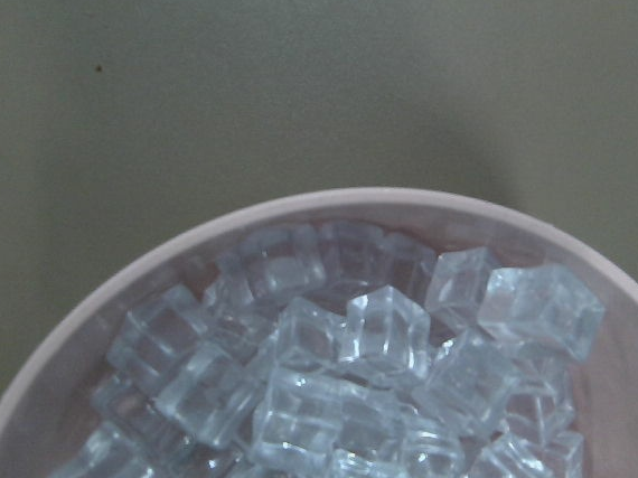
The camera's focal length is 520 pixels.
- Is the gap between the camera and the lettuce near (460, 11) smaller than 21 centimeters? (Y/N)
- I can't see the lettuce here.
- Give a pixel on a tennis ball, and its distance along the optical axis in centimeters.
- This photo doesn't show any tennis ball.
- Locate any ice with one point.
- (385, 334)
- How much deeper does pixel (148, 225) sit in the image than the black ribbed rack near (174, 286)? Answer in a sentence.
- I can't tell, because I don't see any black ribbed rack.
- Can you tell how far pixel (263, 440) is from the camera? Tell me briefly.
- The camera's distance to pixel (263, 440) comes out to 16.2 centimeters.
